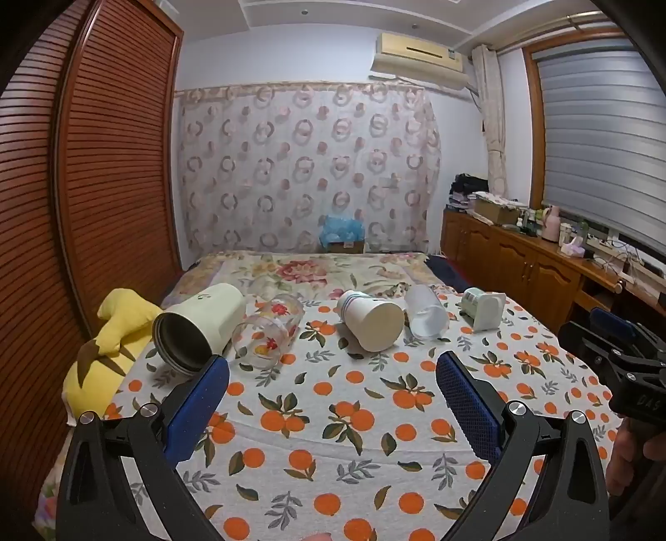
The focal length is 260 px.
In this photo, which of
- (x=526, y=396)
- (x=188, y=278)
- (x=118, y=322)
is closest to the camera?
(x=526, y=396)

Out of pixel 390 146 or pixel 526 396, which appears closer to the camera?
pixel 526 396

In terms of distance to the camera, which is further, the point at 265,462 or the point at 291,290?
the point at 291,290

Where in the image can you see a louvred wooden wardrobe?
[113,167]

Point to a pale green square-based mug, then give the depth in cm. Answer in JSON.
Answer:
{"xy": [485, 308], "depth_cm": 35.8}

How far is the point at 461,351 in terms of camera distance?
32.2 centimetres

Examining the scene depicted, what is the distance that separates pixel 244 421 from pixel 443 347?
0.908 ft

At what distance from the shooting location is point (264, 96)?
166.1cm

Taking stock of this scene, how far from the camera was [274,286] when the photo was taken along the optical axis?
3.724 ft

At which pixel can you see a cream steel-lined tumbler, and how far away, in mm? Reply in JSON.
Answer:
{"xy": [200, 325], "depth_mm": 246}

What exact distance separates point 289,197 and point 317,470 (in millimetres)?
2099

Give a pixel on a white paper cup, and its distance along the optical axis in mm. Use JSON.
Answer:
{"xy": [371, 318], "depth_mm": 310}

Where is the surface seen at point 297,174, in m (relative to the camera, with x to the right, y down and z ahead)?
(-0.295, -0.904, 1.984)

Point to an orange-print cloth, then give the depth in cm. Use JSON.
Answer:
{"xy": [333, 437], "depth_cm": 21.1}

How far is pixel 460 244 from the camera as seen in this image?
78.76 inches

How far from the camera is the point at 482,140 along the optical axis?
6.341 feet

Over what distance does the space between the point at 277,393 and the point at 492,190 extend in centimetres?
230.3

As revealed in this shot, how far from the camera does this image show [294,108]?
1745 millimetres

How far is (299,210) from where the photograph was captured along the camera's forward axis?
2104mm

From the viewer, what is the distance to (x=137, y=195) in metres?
0.794

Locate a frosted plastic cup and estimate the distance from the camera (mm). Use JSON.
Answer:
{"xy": [425, 312], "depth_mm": 351}

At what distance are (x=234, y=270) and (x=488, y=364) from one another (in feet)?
3.935

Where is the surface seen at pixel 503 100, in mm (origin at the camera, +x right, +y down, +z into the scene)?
(1489, -1600, 1426)
